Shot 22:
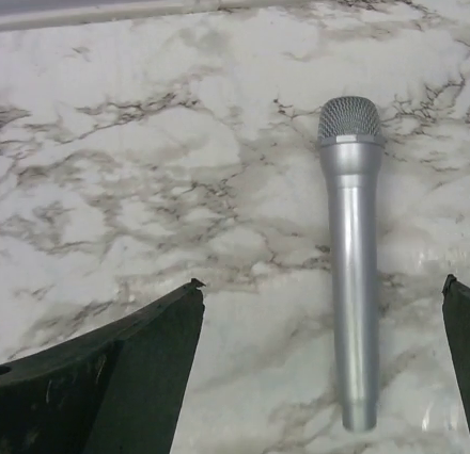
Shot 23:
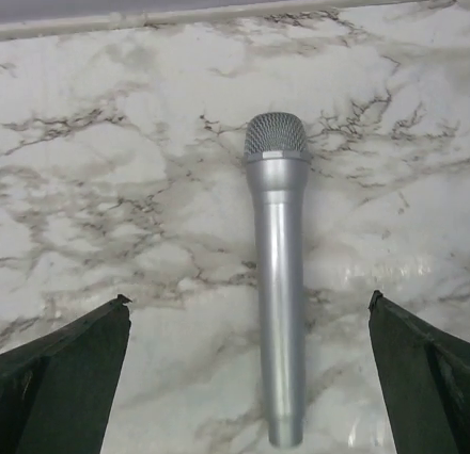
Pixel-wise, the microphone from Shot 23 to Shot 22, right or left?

Right

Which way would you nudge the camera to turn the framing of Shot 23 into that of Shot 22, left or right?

Left

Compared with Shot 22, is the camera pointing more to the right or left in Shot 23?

Right

